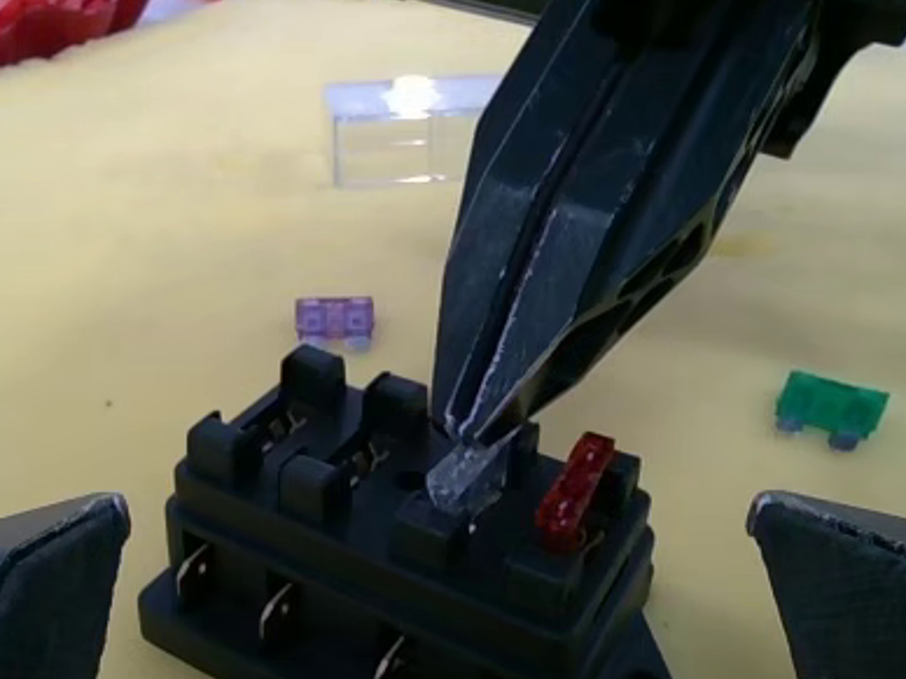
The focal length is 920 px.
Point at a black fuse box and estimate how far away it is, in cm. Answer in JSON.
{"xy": [479, 661], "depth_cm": 11.5}
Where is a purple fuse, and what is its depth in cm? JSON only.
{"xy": [323, 318], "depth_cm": 22.3}
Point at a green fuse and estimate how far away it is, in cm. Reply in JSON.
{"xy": [848, 411], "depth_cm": 18.3}
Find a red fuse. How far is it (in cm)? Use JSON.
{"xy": [563, 512], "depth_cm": 11.3}
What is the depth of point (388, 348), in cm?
21.8
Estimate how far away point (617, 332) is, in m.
0.12
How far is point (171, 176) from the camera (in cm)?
31.4
